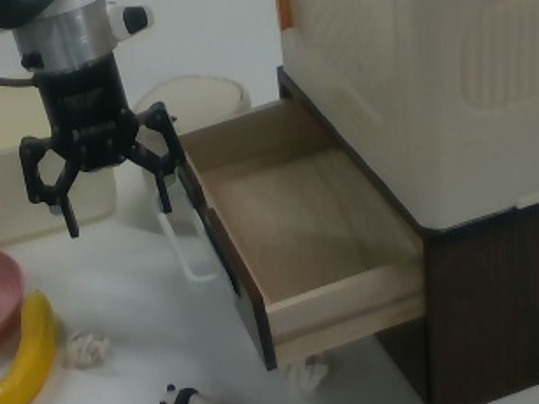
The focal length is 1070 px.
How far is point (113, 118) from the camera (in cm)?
97.9
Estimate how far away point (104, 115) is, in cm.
95.3
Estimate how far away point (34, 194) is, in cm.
99.5
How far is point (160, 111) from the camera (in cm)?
98.5
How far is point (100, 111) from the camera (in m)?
0.951
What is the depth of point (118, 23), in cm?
95.7
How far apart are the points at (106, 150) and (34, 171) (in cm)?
6.9
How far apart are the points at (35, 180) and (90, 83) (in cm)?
11.4
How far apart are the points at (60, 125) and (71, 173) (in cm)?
5.2
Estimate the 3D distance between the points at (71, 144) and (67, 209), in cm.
6.5
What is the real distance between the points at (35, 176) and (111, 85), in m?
0.115
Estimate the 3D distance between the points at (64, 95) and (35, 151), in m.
0.075
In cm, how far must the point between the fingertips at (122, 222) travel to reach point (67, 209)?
5.5
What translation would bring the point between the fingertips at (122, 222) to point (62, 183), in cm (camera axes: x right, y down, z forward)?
-5.2, -3.7, -3.5
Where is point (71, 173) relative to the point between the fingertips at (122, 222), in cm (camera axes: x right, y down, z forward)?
-4.3, -4.7, -4.2
